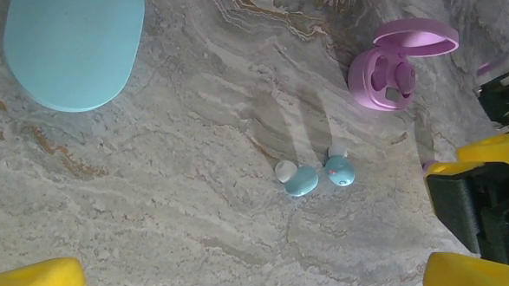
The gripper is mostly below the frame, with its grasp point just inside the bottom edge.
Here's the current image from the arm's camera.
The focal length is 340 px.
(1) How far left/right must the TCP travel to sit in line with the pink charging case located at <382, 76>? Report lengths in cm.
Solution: My estimate is 8.8 centimetres to the right.
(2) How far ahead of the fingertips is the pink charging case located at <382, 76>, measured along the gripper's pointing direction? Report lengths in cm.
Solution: The pink charging case located at <382, 76> is 15.8 centimetres ahead.
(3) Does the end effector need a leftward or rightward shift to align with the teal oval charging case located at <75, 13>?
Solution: The teal oval charging case located at <75, 13>? left.
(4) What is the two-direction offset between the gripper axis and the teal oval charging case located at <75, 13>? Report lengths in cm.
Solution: In the gripper frame, pointing the fingers straight at the teal oval charging case located at <75, 13> calls for a shift of 5.9 centimetres to the left and 6.3 centimetres up.
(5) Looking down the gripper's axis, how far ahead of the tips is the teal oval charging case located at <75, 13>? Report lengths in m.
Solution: 0.051 metres more.
